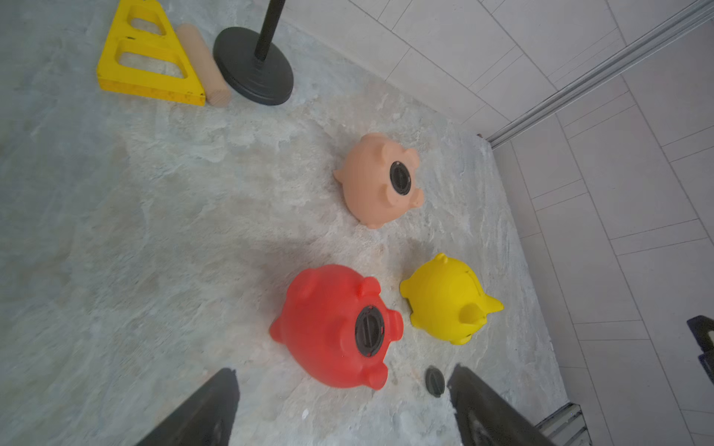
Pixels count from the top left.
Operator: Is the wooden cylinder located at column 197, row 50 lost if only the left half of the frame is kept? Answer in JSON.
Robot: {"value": "no"}
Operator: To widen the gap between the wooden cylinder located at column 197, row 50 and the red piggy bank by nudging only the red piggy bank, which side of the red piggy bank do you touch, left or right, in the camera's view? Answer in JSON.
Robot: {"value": "left"}
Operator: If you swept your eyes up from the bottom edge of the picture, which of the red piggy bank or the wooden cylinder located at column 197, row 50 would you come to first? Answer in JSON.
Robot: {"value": "the red piggy bank"}
